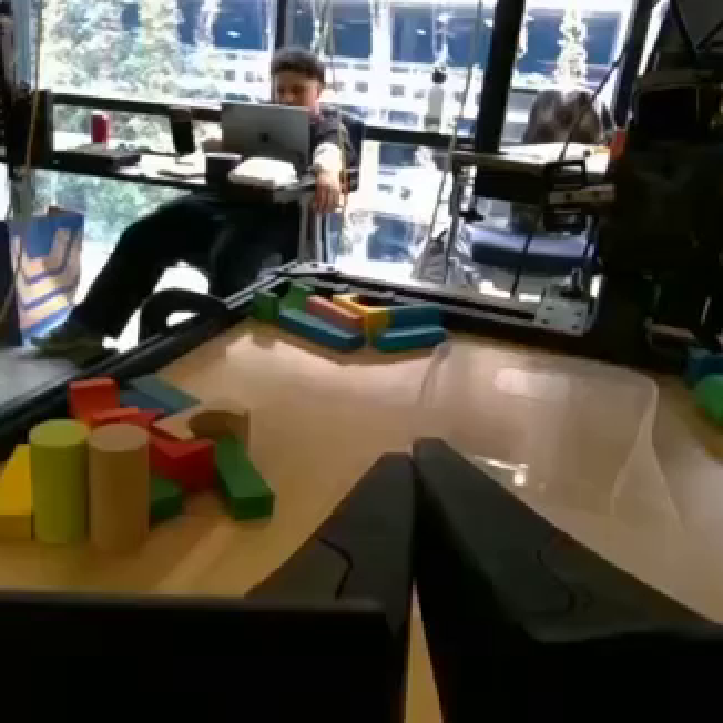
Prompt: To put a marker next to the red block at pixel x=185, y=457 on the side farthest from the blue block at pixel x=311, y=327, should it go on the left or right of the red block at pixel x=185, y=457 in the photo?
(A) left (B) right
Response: (A) left

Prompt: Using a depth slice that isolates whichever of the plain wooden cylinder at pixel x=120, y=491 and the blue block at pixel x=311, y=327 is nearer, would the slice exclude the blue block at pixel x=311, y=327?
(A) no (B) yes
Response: (B) yes

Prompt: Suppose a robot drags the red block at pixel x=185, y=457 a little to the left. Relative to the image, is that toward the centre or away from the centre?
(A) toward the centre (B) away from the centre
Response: (B) away from the centre

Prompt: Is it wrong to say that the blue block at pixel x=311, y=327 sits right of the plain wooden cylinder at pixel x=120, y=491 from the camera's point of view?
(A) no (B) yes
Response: (A) no

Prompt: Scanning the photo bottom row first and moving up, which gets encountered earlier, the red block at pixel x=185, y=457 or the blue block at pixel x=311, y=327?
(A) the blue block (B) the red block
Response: (B) the red block

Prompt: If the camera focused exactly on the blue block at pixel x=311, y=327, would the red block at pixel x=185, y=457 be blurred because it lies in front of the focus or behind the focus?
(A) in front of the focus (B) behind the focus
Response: (A) in front of the focus

